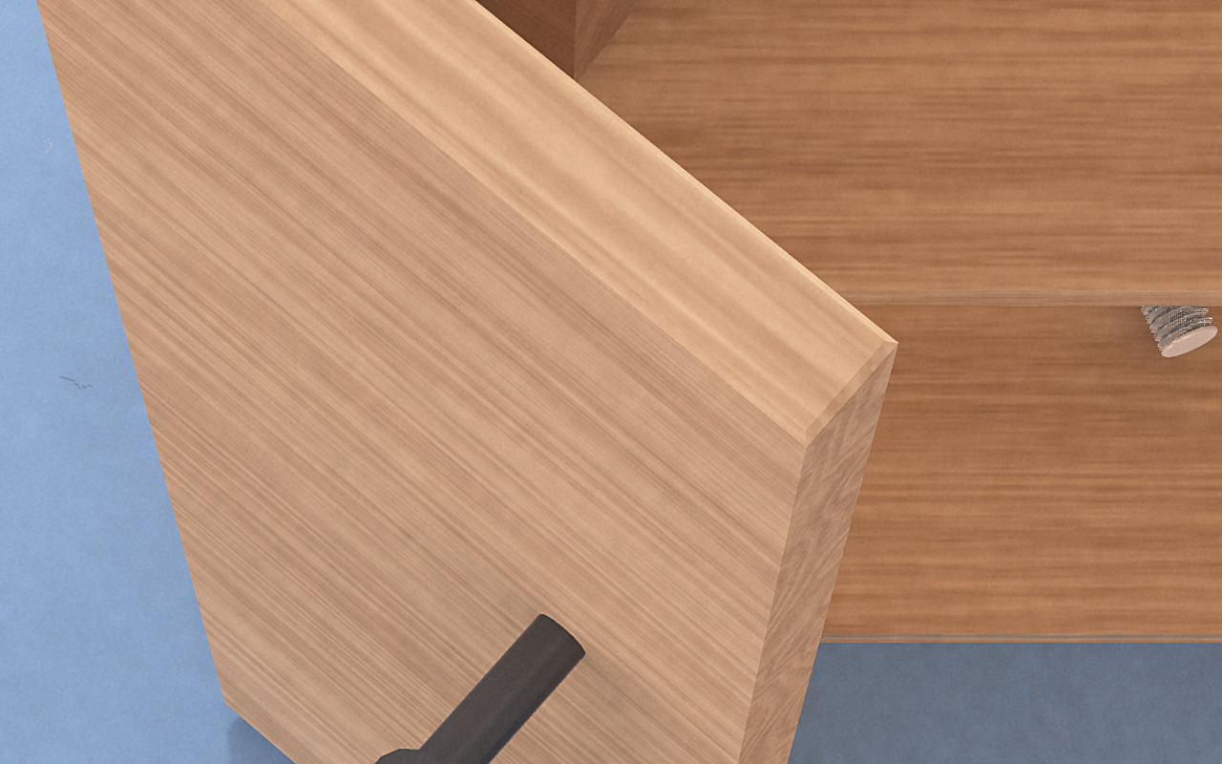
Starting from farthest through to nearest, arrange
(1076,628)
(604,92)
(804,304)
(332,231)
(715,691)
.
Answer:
(1076,628)
(604,92)
(715,691)
(332,231)
(804,304)

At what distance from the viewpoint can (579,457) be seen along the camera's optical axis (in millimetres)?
497

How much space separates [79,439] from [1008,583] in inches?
7.06

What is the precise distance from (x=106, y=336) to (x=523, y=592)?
30.4cm

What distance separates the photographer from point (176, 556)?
850mm

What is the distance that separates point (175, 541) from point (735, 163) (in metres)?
0.231

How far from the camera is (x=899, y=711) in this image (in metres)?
0.844

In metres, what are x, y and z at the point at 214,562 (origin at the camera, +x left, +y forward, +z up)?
(0.064, 0.724, -0.029)

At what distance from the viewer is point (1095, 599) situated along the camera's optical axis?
2.768 feet

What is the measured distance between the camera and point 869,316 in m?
0.860

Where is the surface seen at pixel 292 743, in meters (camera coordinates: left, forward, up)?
(0.058, 0.818, -0.066)

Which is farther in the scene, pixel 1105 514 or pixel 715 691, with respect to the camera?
pixel 1105 514

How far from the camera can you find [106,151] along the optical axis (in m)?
0.544

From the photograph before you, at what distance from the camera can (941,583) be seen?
0.844m

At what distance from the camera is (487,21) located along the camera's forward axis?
442 mm

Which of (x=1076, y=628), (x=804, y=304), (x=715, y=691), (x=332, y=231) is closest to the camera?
(x=804, y=304)

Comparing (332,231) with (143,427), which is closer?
(332,231)

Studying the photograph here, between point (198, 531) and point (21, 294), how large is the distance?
0.546 feet

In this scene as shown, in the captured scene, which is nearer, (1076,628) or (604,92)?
(604,92)

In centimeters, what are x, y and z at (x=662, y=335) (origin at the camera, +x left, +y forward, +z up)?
(-0.5, 43.5, 0.5)

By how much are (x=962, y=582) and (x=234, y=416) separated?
10.16 inches

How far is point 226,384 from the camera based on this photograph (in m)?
0.604

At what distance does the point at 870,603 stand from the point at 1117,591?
4.7 cm
